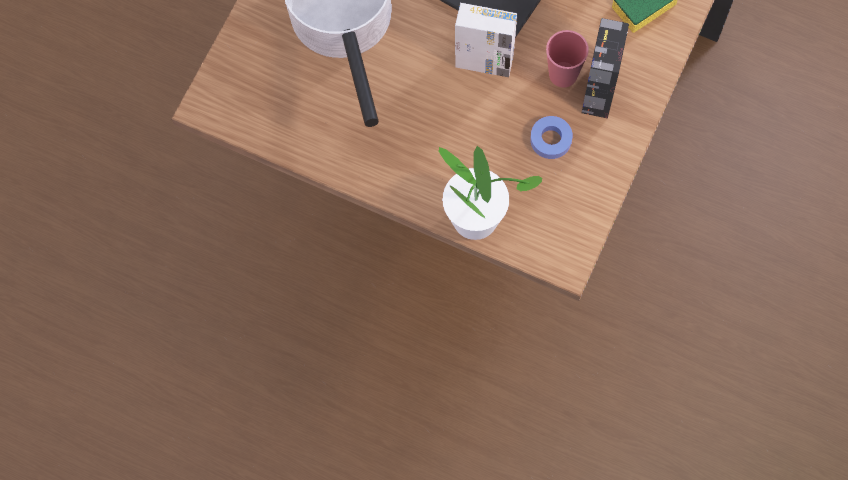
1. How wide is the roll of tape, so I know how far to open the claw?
about 0.06 m
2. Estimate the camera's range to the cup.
about 2.42 m
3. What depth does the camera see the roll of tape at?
about 2.38 m
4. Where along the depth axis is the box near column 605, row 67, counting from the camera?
about 2.24 m
